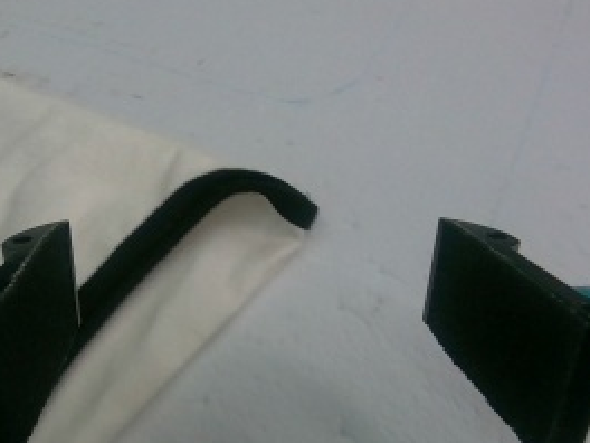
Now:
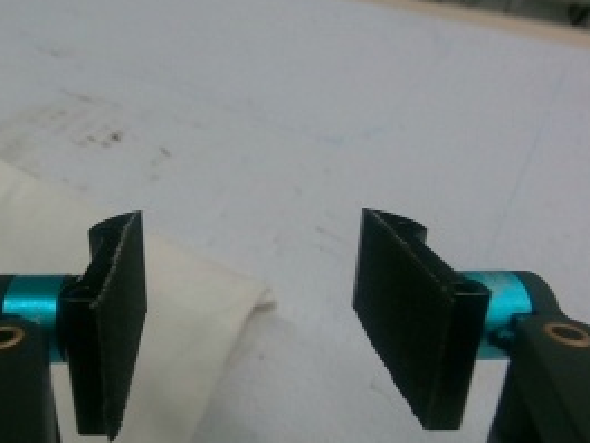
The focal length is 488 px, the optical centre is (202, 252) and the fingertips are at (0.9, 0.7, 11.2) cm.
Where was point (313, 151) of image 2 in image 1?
[276, 116]
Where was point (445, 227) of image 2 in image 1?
[436, 200]
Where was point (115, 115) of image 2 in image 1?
[41, 92]
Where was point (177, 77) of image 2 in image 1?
[115, 37]
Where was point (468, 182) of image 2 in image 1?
[462, 141]
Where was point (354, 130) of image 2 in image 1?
[324, 86]
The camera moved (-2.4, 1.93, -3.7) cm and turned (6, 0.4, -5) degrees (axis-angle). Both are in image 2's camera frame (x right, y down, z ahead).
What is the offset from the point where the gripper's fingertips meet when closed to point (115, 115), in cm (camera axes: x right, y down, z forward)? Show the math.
Match in image 1: (41, 92)
Lens distortion: small
Without the rotation = (41, 92) rotated by (-6, -0.4, 5) degrees = (54, 134)
Disparity in x = 54 - 115 = -61 px
Pixels from centre = 54 - 202 = -148 px
Depth = (focal length * move right - pixels from centre * move ahead) / disparity = (488 * (-2.4) - (-148) * (-3.7)) / (-61) = (-1171.2 - 547.6) / (-61) = -1718.8 / (-61) = 28.2 cm
Right of the camera = (x - centre x) * depth / focal length = (115 - 202) * 28.2 / 488 = -5.0 cm
Down from the camera = (y - centre y) * depth / focal length = (115 - 252) * 28.2 / 488 = -7.9 cm
From the fingertips = (right, down, depth) - fingertips = (-5.0, -7.9, 28.2) - (0.9, 0.7, 11.2) = (-5.9, -8.6, 17.0) cm
Would closing now pinch that exact spot? no
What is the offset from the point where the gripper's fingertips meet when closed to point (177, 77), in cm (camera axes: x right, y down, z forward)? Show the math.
Match in image 1: (115, 37)
Lens distortion: small
Without the rotation = (115, 37) rotated by (-6, -0.4, 5) degrees = (131, 89)
Disparity in x = 131 - 177 = -46 px
Pixels from centre = 131 - 202 = -71 px
Depth = (focal length * move right - pixels from centre * move ahead) / disparity = (488 * (-2.4) - (-71) * (-3.7)) / (-46) = (-1171.2 - 262.7) / (-46) = -1433.9 / (-46) = 31.2 cm
Right of the camera = (x - centre x) * depth / focal length = (177 - 202) * 31.2 / 488 = -1.6 cm
Down from the camera = (y - centre y) * depth / focal length = (77 - 252) * 31.2 / 488 = -11.2 cm
From the fingertips = (right, down, depth) - fingertips = (-1.6, -11.2, 31.2) - (0.9, 0.7, 11.2) = (-2.5, -11.9, 20.0) cm
Would closing now pinch that exact spot? no
